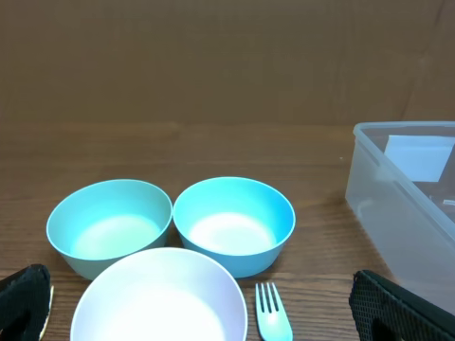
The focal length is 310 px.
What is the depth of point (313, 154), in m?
0.499
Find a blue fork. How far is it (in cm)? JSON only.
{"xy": [272, 322], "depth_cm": 24.8}
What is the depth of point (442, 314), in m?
0.066
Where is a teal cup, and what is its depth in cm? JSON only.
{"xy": [108, 223], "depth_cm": 35.1}
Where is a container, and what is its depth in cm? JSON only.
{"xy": [424, 227], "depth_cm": 23.8}
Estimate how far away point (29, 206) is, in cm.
38.7
